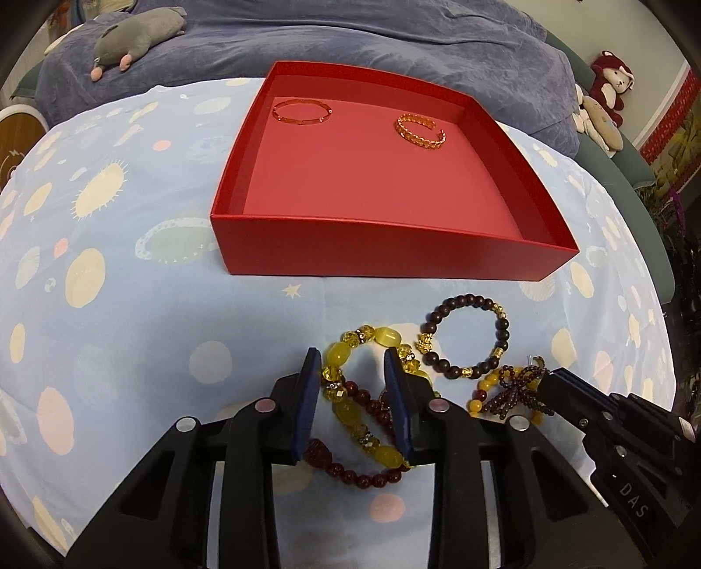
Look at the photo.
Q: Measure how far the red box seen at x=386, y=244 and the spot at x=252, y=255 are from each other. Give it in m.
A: 0.066 m
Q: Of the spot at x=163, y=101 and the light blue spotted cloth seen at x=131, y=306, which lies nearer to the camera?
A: The light blue spotted cloth seen at x=131, y=306
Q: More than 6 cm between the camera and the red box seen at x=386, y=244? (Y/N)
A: Y
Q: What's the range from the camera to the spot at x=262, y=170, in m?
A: 0.183 m
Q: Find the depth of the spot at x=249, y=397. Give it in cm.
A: 11.6 cm
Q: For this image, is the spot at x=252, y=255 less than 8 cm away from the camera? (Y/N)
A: N
